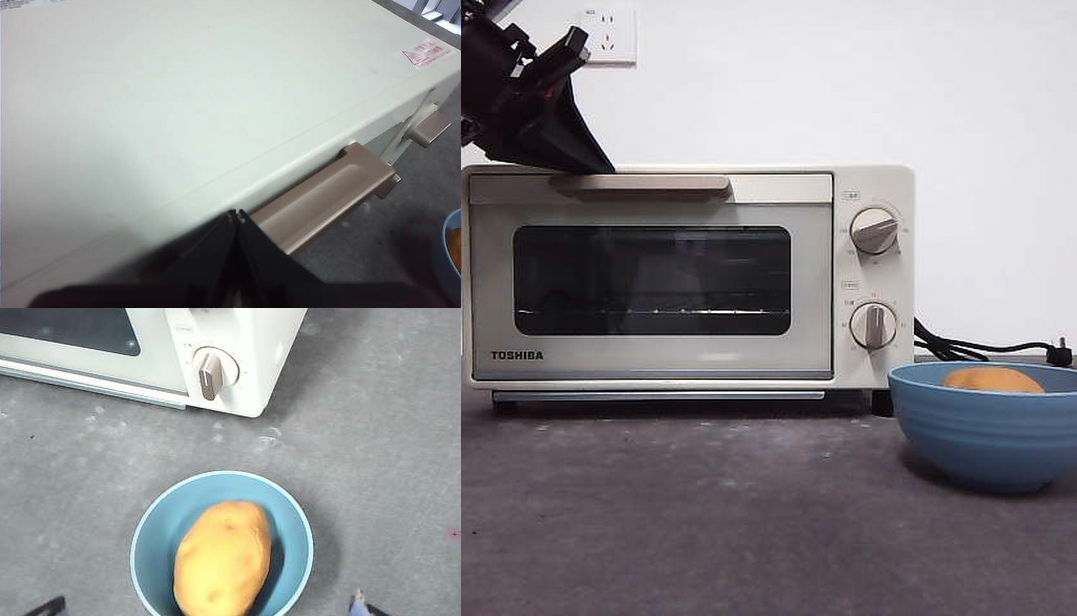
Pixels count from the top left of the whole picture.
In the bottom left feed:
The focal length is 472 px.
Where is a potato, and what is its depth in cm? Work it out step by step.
Pixel: (223, 565)
Endpoints: (174, 560), (269, 570)
Apparent span = √((269 - 174)² + (570 - 560)²) = 96 px
Actual span ≈ 6.4 cm
Distance = focal length · actual span / apparent span = 472 · 6.4 / 96 = 31.5 cm
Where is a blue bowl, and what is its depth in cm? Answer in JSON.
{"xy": [152, 542], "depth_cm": 33.6}
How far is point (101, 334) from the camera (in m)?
0.379
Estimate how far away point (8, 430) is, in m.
0.465
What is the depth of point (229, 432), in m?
0.423
